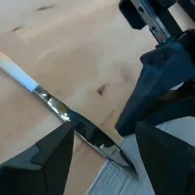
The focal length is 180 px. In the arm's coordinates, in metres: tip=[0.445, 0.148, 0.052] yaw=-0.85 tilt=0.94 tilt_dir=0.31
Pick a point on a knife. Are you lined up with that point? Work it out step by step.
Knife: pixel (60, 110)
Going straight down, the gripper lands at: (69, 147)
Error right in the picture ≈ -0.012 m
Error up in the picture ≈ 0.032 m
Picture right, in the arm's axes = (cos(yaw), sin(yaw)) = (cos(-0.85), sin(-0.85)) = (0.660, -0.751)
Picture up, in the arm's axes = (-sin(yaw), cos(yaw)) = (0.751, 0.660)
Move = error right × picture right + error up × picture up = -0.012 × (0.660, -0.751) + 0.032 × (0.751, 0.660) = (0.016, 0.030) m
New position = tip + move = (0.445, 0.148) + (0.016, 0.030) = (0.461, 0.178) m
Length of the move = √(0.016² + 0.030²) = 0.034 m
Lined up (within 0.02 m)? 0.034 ≥ 0.02, so no
